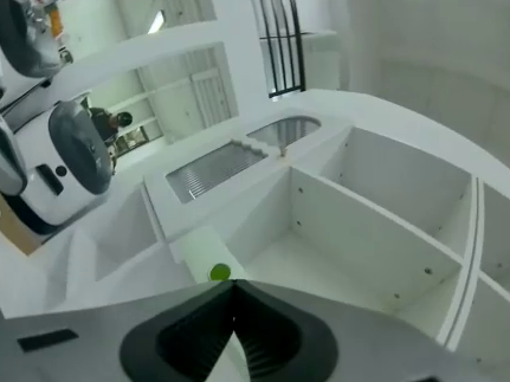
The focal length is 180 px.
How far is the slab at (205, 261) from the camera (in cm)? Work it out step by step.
Actual size ≈ 6.0 cm
Opposite edges: (190, 272), (226, 246)
Size in pixels = √((226 - 190)² + (272 - 246)²) = 44 px
Depth = focal length × actual size / size in pixels = 180 × 6.0 / 44 = 24.5 cm
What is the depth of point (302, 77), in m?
2.357
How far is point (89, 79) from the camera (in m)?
1.040
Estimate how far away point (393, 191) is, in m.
0.468
